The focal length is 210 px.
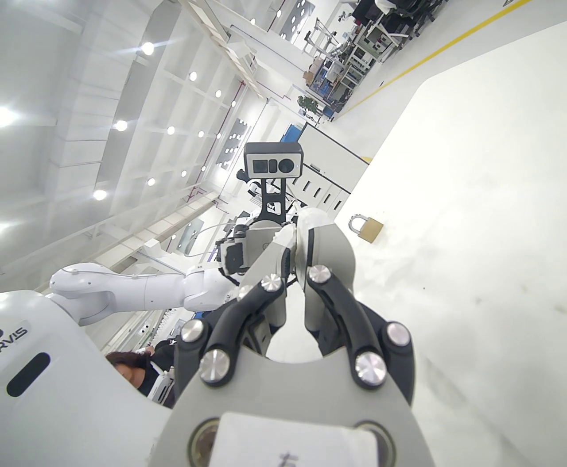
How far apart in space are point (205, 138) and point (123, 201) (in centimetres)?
267.4

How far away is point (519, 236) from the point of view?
187 millimetres

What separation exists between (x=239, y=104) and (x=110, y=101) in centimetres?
353.8

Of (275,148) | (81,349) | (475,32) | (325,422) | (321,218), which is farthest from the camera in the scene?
(475,32)

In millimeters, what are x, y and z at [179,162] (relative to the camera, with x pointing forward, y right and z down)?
(5332, -2790, -1530)

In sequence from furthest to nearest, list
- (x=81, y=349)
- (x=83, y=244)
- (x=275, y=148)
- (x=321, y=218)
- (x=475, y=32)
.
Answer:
(x=83, y=244) → (x=475, y=32) → (x=81, y=349) → (x=275, y=148) → (x=321, y=218)

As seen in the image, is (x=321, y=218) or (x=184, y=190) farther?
(x=184, y=190)

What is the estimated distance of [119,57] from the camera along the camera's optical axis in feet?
9.227

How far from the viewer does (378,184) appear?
50.8 centimetres

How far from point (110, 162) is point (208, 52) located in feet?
9.821

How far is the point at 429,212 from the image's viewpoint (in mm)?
313

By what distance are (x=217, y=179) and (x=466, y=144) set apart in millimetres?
6532

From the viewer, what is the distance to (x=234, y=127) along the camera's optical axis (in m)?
6.036

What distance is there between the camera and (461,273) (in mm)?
224

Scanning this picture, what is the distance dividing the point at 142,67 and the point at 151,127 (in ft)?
3.431

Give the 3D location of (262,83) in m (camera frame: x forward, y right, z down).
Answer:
(5.888, -0.735, -3.878)

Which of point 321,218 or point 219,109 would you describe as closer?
point 321,218

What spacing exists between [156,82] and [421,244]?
482.3 centimetres

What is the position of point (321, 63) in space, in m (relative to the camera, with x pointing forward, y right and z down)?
(4.840, 0.740, -3.664)

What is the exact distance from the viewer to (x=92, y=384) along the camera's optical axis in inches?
12.33

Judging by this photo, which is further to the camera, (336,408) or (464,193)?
(464,193)

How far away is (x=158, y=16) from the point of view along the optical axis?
2990 millimetres

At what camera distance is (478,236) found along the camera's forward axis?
0.740 feet
